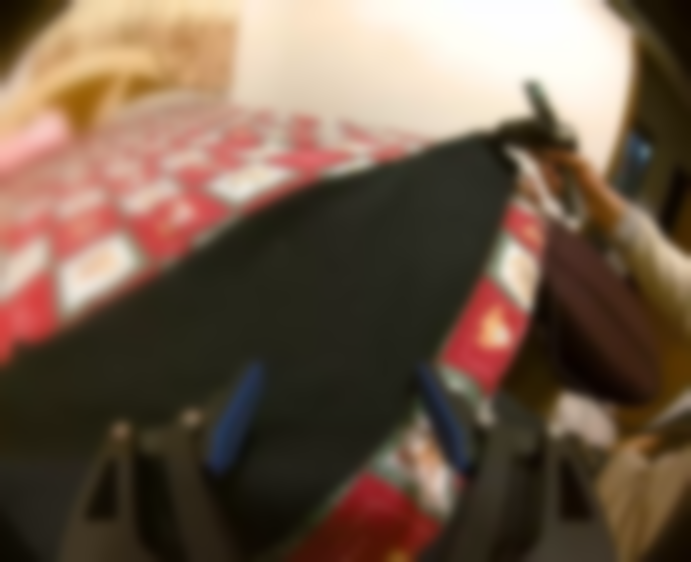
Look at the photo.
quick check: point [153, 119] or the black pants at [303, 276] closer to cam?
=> black pants at [303, 276]
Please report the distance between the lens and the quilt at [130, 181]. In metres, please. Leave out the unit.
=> 0.27
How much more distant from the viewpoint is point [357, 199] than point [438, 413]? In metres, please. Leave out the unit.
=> 0.11
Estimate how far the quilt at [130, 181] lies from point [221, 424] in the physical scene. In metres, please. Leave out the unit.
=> 0.38
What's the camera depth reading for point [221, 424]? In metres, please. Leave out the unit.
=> 0.07
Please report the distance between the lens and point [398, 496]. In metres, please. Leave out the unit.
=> 0.09
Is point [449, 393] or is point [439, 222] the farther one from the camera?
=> point [439, 222]
